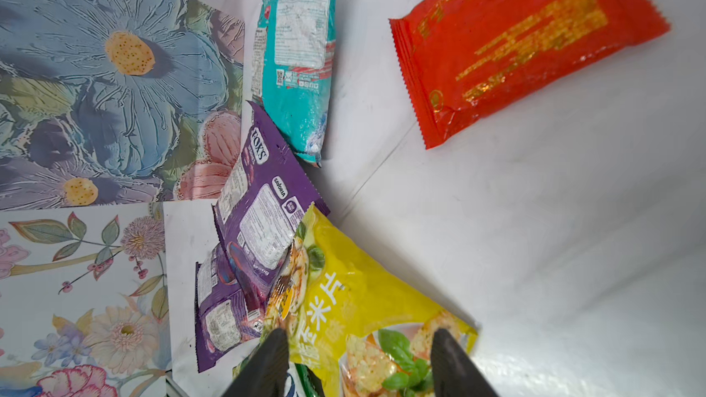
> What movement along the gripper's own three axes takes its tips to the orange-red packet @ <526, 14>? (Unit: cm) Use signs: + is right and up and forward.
(8, 10, 8)
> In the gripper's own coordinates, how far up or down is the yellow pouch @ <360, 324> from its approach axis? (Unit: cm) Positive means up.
-6
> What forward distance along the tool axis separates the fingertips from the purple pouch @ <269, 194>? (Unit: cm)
16
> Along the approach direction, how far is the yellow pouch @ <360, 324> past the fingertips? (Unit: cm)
5
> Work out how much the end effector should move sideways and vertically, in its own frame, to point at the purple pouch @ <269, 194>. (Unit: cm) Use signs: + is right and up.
(-8, -3)
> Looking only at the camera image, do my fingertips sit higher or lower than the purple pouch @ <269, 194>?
lower
